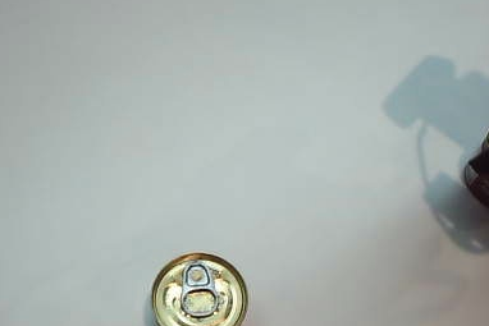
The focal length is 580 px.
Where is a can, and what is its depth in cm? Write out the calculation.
Pixel: (197, 292)
Endpoints: (152, 307), (246, 307)
Size in the image = 246 - 152 = 94 px
Physical size: about 4.6 cm
Depth = focal length * physical size / size in the image = 580 * 4.6 / 94 = 28.4 cm
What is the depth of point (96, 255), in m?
0.371
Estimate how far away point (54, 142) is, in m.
0.410
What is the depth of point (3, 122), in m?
0.415
